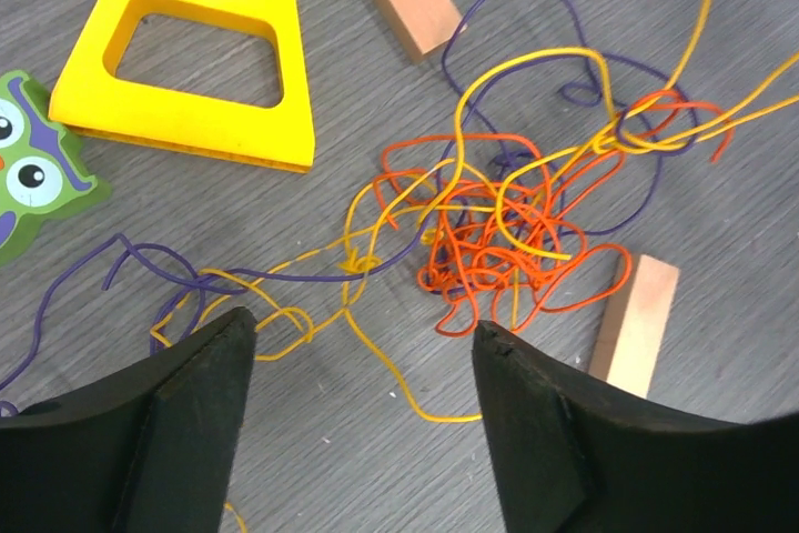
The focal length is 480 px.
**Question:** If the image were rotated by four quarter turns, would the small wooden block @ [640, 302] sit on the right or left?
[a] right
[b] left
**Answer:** [a] right

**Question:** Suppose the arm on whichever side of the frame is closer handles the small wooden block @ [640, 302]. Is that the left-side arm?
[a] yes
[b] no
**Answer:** [b] no

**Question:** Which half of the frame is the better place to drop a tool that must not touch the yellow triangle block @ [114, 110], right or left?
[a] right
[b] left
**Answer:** [a] right

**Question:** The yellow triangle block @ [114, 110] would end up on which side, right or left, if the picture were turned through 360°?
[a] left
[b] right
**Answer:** [a] left

